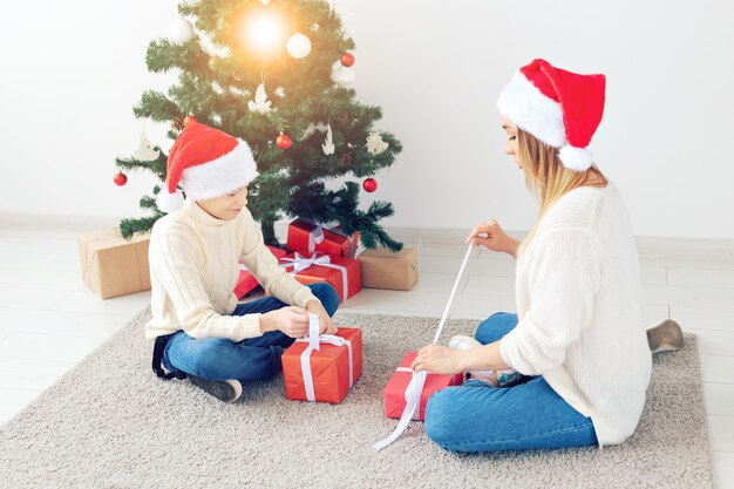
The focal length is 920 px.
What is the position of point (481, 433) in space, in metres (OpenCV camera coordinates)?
(0.24, 0.40, 1.92)

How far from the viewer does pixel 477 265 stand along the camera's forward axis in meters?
3.16

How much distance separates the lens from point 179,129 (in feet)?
9.27

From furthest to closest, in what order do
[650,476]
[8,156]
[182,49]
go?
[8,156]
[182,49]
[650,476]

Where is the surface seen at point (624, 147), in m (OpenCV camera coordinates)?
(0.87, -0.33, 3.10)

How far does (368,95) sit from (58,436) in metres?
1.68

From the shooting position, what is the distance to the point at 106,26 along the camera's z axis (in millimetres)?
3408

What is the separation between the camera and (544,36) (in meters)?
3.07

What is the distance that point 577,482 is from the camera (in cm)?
186

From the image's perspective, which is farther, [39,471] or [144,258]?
[144,258]

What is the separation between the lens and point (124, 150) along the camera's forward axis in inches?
140

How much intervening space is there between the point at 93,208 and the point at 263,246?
1490 mm

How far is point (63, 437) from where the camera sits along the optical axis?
2109 millimetres

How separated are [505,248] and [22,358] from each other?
4.48 feet

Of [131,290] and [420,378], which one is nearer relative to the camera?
[420,378]

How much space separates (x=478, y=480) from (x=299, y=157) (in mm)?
1312

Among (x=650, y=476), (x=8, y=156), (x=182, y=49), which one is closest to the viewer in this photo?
(x=650, y=476)

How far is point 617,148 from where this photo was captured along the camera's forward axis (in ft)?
10.2

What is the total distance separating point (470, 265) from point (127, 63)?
149 centimetres

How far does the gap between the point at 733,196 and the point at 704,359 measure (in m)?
0.88

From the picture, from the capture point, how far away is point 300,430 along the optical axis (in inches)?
82.6

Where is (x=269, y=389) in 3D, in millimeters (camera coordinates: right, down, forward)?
(-244, 363, 2289)

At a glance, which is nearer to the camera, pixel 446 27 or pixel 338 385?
pixel 338 385
